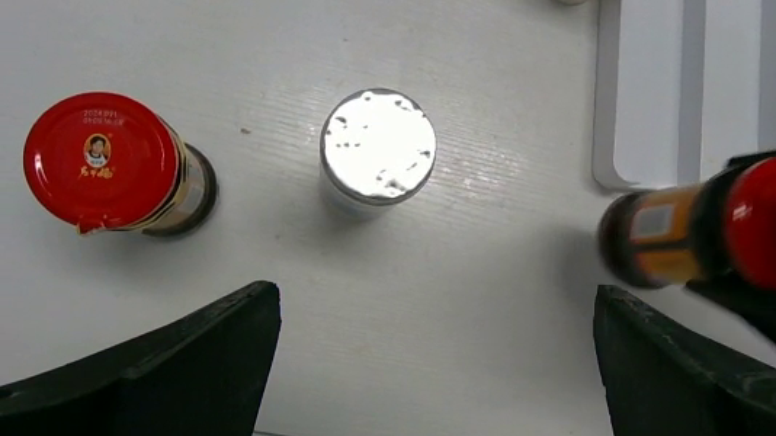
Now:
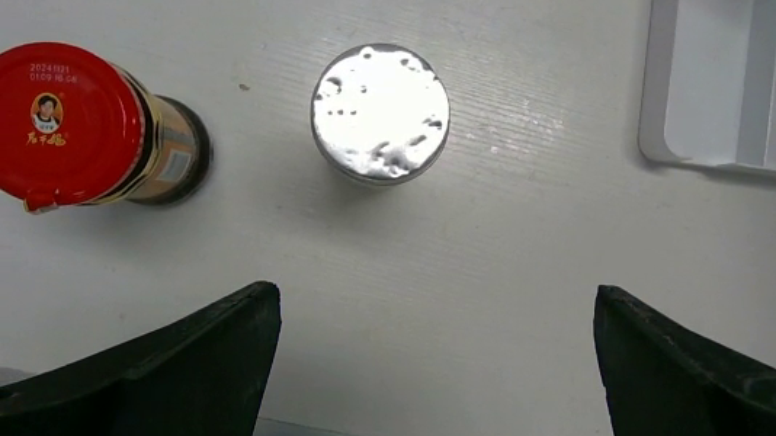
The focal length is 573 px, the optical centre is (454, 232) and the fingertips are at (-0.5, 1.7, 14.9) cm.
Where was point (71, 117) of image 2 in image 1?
[117, 153]
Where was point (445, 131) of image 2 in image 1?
[433, 159]
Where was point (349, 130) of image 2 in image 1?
[353, 159]
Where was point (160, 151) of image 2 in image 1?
[185, 184]
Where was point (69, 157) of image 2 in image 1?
[114, 187]
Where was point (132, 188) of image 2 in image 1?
[162, 215]
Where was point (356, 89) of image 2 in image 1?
[359, 125]
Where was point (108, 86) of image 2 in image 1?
[149, 127]
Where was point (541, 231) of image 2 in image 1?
[512, 252]
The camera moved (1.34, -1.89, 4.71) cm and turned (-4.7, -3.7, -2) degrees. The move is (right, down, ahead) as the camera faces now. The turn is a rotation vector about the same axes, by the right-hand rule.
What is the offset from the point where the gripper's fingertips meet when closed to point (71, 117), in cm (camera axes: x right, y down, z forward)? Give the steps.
Match in image 1: (117, 153)
Lens distortion: small
Without the rotation = (117, 153) rotated by (4.7, 3.7, 2) degrees = (164, 97)
Shift in x = 164 - 71 = 93 px
Pixels from centre = 164 - 454 = -290 px
Depth = (focal length × move right - pixels from centre × move ahead) / shift = (573 × 1.34 - (-290) × 4.71) / 93 = (767.82 - (-1365.9)) / 93 = 2133.72 / 93 = 22.9 cm
Right of the camera ≈ -15.5 cm
Down from the camera ≈ -4.7 cm
From the fingertips = (right, down, depth) - fingertips = (-15.5, -4.7, 22.9) - (-0.5, 1.7, 14.9) = (-15.0, -6.4, 8.0) cm
Between the fingers? no
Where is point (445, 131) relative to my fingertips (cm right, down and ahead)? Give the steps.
Match in image 1: (433, 159)
Lens distortion: small
Without the rotation = (433, 159) rotated by (4.7, 3.7, 2) degrees = (473, 111)
Shift in x = 473 - 445 = 28 px
Pixels from centre = 473 - 454 = 19 px
Depth = (focal length × move right - pixels from centre × move ahead) / shift = (573 × 1.34 - 19 × 4.71) / 28 = (767.82 - 89.49) / 28 = 678.33 / 28 = 24.2 cm
Right of the camera = (x - centre x) × depth / focal length = (445 - 454) × 24.2 / 573 = -0.4 cm
Down from the camera = (y - centre y) × depth / focal length = (131 - 232) × 24.2 / 573 = -4.3 cm
From the fingertips = (right, down, depth) - fingertips = (-0.4, -4.3, 24.2) - (-0.5, 1.7, 14.9) = (0.1, -6.0, 9.3) cm
Between the fingers? no
